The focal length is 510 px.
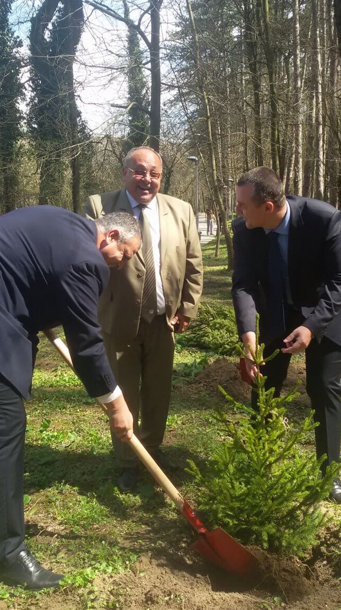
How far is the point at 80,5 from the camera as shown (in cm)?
1459

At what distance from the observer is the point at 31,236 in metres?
2.38

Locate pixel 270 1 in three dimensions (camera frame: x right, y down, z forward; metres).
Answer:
(2.93, -8.88, 15.05)

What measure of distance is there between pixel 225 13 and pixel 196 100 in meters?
3.41

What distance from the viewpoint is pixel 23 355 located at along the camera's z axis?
2435 mm

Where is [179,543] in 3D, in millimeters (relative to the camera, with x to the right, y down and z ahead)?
(53, 1377, 2981)

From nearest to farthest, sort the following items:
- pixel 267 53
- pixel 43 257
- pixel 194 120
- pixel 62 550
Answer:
pixel 43 257 → pixel 62 550 → pixel 267 53 → pixel 194 120

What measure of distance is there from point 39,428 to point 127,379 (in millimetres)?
1502

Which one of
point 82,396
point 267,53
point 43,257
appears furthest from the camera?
point 267,53

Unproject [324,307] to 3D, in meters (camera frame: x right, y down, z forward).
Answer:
(0.91, 0.02, 3.03)

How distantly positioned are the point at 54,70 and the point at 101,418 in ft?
32.4

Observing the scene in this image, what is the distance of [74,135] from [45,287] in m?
12.4

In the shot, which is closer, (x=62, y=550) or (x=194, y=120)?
(x=62, y=550)

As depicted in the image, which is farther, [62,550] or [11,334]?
[62,550]

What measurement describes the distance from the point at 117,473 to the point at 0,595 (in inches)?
52.1

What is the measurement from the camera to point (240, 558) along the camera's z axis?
2685 mm

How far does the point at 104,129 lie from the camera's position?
1255 centimetres

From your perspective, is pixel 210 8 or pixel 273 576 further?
pixel 210 8

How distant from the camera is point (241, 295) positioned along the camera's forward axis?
3263mm

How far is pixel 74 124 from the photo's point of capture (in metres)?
14.1

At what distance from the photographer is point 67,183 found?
54.5 feet

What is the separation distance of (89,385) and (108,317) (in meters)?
0.88

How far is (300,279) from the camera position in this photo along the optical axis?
326 centimetres
